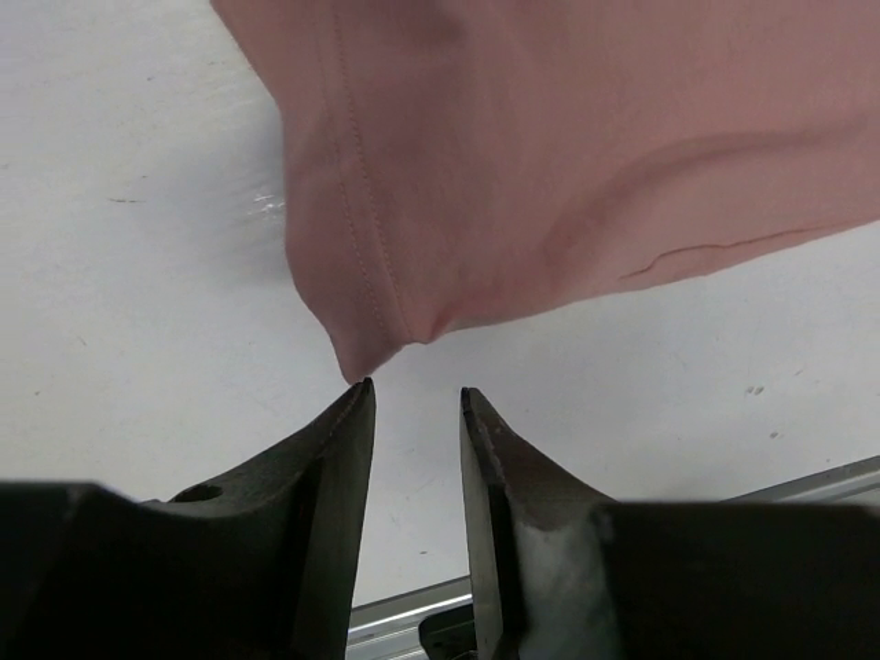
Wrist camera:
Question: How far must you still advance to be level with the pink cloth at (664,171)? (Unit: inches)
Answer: Roughly 3.0 inches ahead of the tips.

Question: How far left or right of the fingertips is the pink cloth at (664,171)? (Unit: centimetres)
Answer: 8.1 centimetres to the right to line up with the pink cloth at (664,171).

